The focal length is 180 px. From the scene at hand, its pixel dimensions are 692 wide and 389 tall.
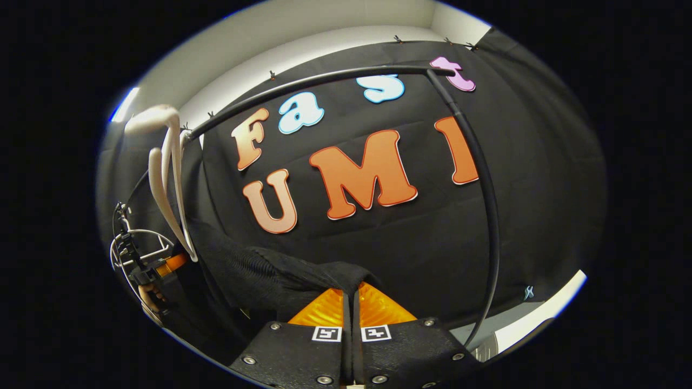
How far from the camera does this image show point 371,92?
62.6 cm

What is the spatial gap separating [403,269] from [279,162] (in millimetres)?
789

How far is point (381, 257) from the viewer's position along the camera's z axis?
2.281ft

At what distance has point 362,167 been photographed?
0.640 m

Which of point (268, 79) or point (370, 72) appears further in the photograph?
point (268, 79)

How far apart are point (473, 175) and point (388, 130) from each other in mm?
409

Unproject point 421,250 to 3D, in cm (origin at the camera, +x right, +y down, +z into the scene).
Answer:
(31.4, 25.0, 65.8)

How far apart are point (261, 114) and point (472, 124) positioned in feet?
3.502

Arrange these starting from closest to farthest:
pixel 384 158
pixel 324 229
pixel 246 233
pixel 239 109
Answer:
pixel 239 109 → pixel 384 158 → pixel 324 229 → pixel 246 233

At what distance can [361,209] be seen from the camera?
2.208 ft

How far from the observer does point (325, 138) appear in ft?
2.200

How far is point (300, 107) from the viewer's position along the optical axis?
71.0 cm

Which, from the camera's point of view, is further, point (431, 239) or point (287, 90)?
point (431, 239)

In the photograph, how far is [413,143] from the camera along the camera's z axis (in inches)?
23.74

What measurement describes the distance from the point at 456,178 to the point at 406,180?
21.2cm

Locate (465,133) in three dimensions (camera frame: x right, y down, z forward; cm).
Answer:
(17.3, -10.9, 19.5)

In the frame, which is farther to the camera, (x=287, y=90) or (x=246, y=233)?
(x=246, y=233)

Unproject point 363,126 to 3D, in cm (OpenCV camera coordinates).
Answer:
(6.4, -32.7, 63.0)

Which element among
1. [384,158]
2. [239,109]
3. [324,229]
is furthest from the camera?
[324,229]

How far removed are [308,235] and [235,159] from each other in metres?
0.636

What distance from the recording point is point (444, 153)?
0.585 metres

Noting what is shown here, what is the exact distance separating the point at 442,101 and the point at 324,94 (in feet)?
1.803

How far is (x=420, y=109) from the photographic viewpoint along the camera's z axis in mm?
585
